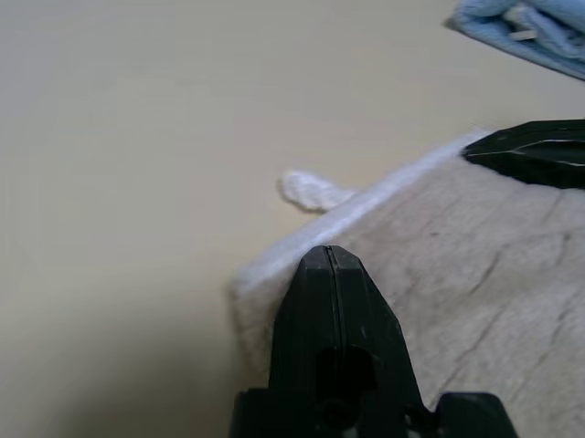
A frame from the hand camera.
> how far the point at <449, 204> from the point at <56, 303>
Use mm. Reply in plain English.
Going straight from the point at <449, 204> to the point at <56, 303> covers 174 millimetres.
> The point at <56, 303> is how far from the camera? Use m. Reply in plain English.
In this image, the depth of the point at <56, 303> is roughly 0.117 metres.
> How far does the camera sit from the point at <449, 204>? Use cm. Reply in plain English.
Looking through the camera, the point at <449, 204> is about 18.4 centimetres away.
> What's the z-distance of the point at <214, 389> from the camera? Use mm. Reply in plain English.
In this image, the depth of the point at <214, 389> is roughly 109 millimetres.
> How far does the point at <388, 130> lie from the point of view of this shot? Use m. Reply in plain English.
Measured from the camera, the point at <388, 130> is 0.212 metres away.
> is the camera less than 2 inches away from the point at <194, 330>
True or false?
false
